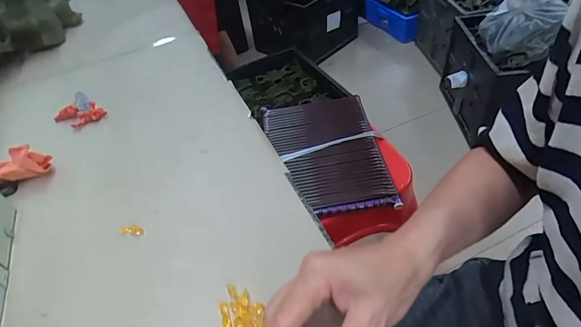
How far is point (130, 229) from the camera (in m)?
0.350
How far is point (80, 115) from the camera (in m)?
0.492
